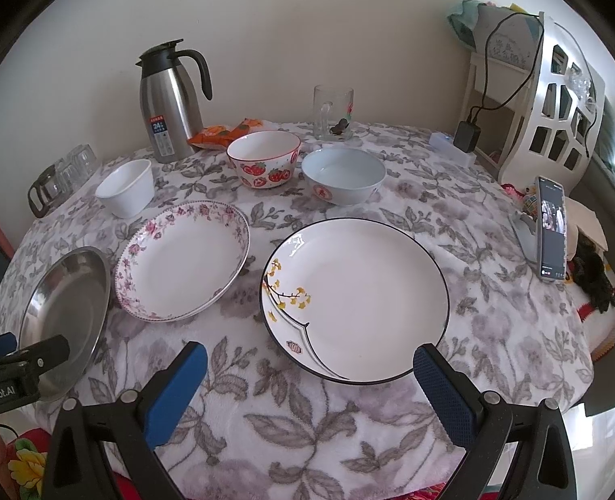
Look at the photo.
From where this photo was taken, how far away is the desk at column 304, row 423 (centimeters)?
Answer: The camera is 16.8 cm from the desk at column 304, row 423.
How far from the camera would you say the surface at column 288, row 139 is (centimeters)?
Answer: The surface at column 288, row 139 sits about 38.1 cm away.
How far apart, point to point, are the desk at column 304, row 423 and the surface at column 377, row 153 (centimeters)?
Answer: The distance is about 45.9 cm.
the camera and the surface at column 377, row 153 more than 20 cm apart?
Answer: Yes
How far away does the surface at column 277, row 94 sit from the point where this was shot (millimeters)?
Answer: About 544 mm.
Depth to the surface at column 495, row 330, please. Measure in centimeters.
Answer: It's 21.1 cm away.
